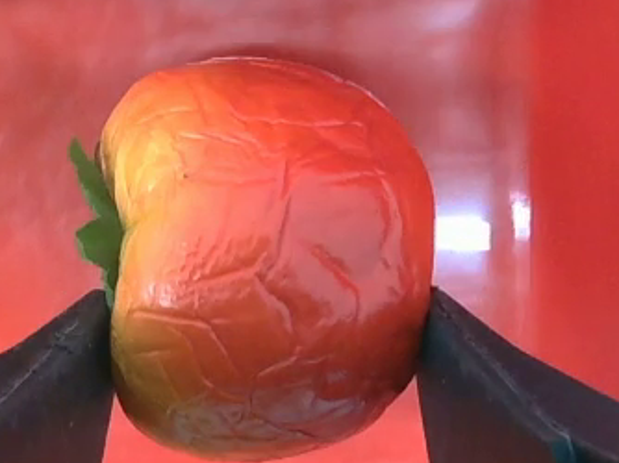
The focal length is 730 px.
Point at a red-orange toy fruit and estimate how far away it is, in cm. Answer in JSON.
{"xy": [271, 191], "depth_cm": 11.9}
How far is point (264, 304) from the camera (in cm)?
11.6
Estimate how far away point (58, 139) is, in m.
0.185
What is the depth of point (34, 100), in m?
0.182
